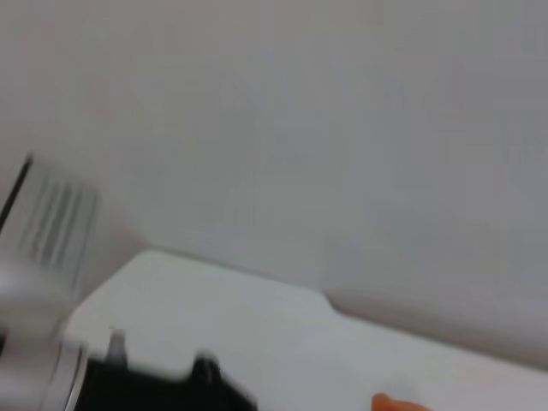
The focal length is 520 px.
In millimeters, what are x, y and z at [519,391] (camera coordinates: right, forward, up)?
(193, 421, -149)

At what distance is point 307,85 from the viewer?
0.416 meters

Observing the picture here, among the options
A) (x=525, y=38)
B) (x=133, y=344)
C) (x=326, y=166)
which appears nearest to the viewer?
(x=525, y=38)

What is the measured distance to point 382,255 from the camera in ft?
1.616

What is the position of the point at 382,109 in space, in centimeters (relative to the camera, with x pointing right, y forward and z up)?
(7.8, 39.5, 7.4)

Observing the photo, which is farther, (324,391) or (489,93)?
(324,391)

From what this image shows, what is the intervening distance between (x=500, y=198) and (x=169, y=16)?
30.6 cm

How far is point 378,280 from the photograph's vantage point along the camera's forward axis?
1.700 ft

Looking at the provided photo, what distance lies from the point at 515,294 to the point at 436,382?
0.333 ft

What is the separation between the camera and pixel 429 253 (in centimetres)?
45.7

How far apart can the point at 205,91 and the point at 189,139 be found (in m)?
0.074

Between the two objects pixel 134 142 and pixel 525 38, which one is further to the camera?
pixel 134 142

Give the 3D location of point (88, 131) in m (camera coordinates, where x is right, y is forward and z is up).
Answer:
(-0.231, 0.631, 0.091)

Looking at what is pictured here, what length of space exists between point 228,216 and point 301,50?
244 millimetres

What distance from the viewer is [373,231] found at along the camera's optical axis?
478 millimetres

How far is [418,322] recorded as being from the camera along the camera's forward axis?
20.76 inches

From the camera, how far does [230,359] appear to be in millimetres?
551

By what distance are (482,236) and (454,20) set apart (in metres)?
0.172

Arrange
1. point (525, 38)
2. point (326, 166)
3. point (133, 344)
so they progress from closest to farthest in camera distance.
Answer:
point (525, 38), point (326, 166), point (133, 344)

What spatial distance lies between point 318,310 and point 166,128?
0.255 meters

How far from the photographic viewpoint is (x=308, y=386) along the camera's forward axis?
19.36 inches

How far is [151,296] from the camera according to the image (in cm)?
70.0

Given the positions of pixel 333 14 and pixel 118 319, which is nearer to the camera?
pixel 333 14
